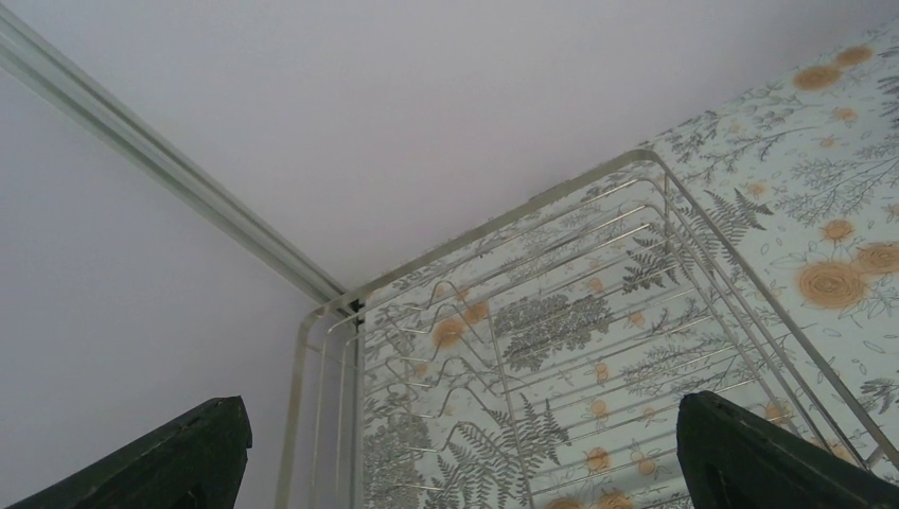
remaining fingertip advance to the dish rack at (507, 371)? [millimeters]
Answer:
306 mm
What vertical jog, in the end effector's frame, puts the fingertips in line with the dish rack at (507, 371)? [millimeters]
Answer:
down: 239 mm
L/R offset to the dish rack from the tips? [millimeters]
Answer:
right: 52 mm
